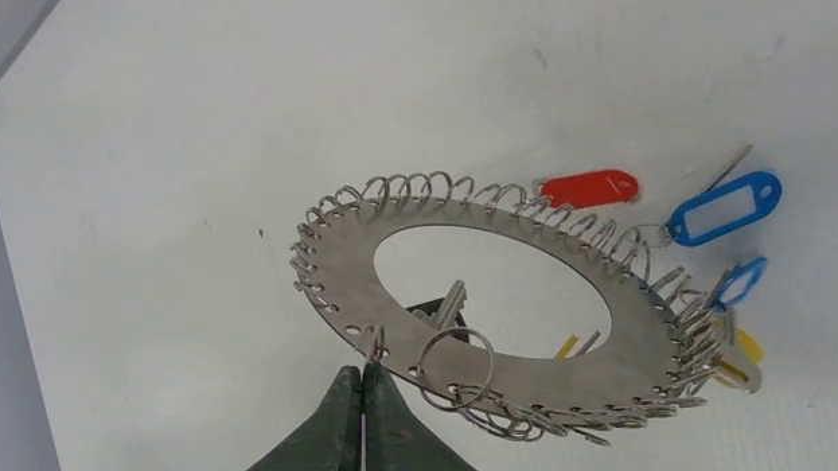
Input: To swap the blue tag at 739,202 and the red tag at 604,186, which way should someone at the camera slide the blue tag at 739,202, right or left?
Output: left
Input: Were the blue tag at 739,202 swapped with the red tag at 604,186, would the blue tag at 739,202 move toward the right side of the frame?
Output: no
